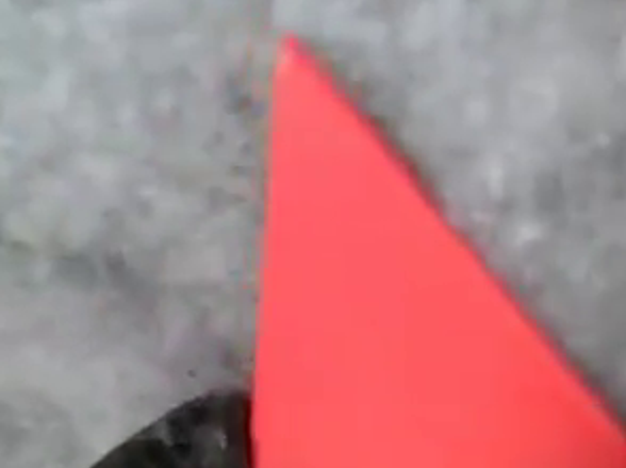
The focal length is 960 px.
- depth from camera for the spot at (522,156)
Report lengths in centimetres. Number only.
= 11
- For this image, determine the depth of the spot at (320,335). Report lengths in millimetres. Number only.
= 120
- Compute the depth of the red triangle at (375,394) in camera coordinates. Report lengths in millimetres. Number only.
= 125
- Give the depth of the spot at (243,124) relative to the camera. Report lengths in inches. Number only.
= 4
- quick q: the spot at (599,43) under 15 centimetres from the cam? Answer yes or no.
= yes
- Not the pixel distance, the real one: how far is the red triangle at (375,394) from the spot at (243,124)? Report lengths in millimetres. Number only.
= 39
